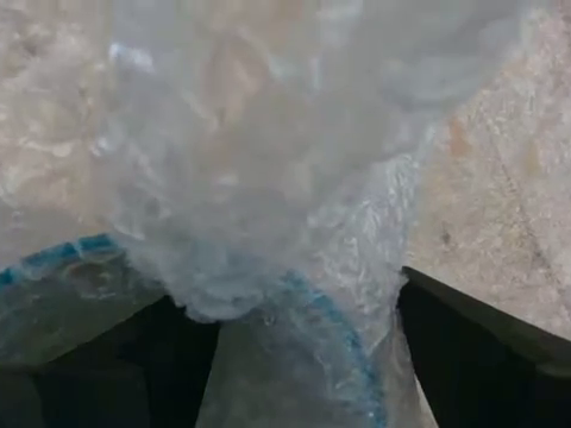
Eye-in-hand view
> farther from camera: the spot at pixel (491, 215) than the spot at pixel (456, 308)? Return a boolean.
true
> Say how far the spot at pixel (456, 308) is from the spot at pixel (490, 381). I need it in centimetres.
About 1.5 cm apart.
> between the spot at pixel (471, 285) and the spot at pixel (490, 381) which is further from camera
That's the spot at pixel (471, 285).
